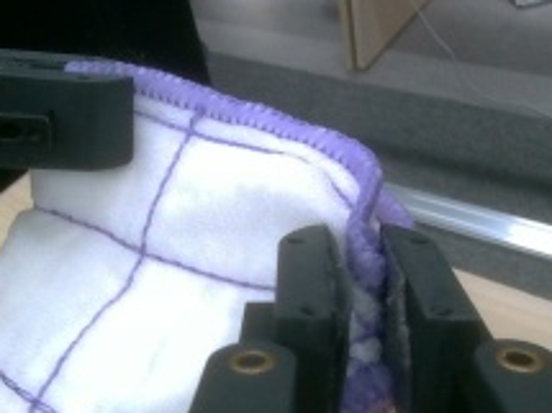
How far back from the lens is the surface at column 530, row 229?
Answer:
1.16 m
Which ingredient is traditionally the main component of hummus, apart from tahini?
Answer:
Chickpeas
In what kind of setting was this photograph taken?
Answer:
It was taken indoors, with a grey floor visible in the background.
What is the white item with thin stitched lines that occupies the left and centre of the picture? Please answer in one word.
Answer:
Cloth
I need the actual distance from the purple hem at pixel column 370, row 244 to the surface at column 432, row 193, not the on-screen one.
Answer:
1.26 m
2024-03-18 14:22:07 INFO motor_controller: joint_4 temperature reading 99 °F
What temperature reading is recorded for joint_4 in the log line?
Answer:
99 °F
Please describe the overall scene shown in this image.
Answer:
A white cloth with a purple stitched edge and a grid of purple lines is held at its right side between two black gripper jaws. Another black device is at the cloth's upper left corner. A grey floor and a metallic strip are visible in the background.
